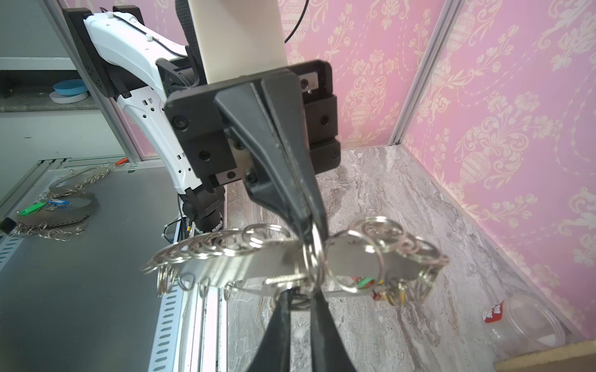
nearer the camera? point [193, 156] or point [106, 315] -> point [193, 156]
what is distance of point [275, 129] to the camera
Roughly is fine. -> Depth: 93 mm.
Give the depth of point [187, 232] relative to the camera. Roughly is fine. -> Point [187, 232] sits about 543 mm away.
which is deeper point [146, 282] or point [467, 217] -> Point [467, 217] is the more distant one.
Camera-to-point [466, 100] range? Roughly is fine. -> It's 646 mm away.
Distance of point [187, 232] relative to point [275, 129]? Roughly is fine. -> Approximately 549 mm.
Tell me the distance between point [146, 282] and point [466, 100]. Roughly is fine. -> About 974 mm.
